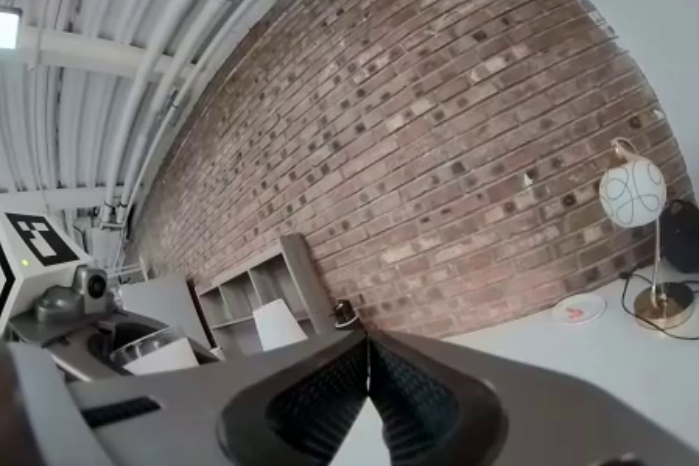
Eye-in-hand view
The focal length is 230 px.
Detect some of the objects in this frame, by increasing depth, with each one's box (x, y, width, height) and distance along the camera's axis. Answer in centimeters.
table lamp: [252, 299, 55, 52], 71.8 cm
wooden shelf: [196, 234, 139, 120], 104.2 cm

